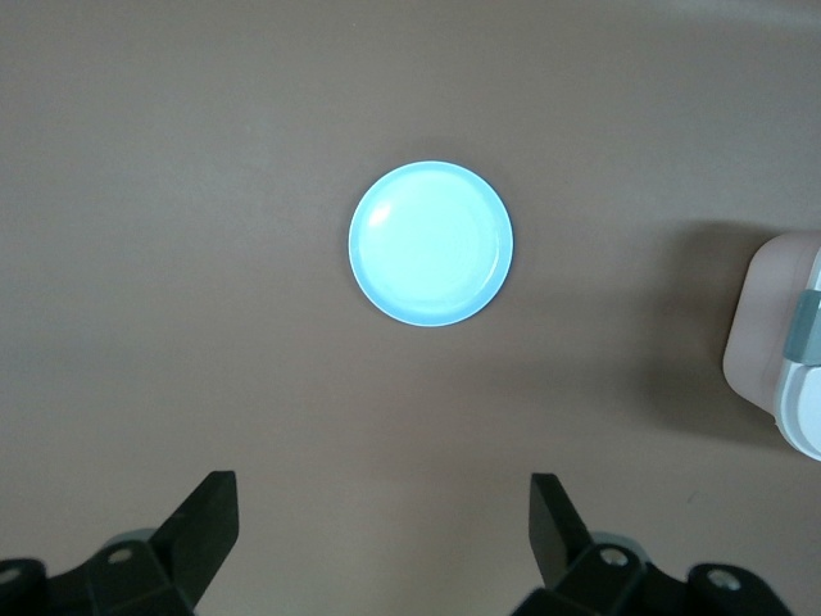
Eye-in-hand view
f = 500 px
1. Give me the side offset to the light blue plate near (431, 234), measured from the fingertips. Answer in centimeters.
2.9 centimeters right
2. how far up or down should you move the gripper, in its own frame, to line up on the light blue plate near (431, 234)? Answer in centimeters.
11.7 centimeters up
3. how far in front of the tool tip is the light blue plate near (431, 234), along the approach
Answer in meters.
0.424 meters
